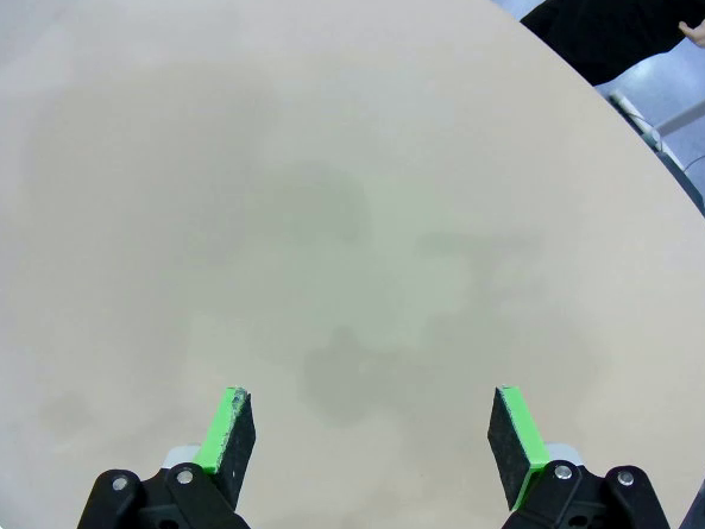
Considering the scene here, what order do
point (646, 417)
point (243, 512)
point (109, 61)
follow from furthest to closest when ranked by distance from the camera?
point (646, 417)
point (109, 61)
point (243, 512)

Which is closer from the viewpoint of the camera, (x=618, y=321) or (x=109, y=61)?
(x=109, y=61)

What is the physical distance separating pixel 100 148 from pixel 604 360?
0.395m

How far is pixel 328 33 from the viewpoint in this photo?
0.938ft

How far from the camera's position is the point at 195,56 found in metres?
0.269

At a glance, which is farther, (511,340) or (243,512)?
(511,340)

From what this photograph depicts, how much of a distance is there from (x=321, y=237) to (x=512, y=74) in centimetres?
20.5

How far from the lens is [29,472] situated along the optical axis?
21.0cm

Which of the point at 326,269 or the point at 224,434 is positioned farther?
the point at 326,269

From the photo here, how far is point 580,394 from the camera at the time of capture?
27.6 centimetres

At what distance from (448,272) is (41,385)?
282 millimetres

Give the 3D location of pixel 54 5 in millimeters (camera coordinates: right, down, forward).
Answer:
(-261, -228, 258)

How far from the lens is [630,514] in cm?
6.9

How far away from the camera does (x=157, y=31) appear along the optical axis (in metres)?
0.268

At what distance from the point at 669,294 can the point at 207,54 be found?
420mm

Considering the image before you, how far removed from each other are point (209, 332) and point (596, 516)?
221 millimetres

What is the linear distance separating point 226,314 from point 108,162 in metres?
0.132

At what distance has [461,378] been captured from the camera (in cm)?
26.4

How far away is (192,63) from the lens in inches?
10.54

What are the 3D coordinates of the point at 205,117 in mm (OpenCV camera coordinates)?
(-98, -98, 264)

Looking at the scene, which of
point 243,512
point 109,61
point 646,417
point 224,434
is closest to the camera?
point 224,434

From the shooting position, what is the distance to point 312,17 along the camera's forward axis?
0.939 feet

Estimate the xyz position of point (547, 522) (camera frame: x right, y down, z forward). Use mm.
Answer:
(42, 55, 73)
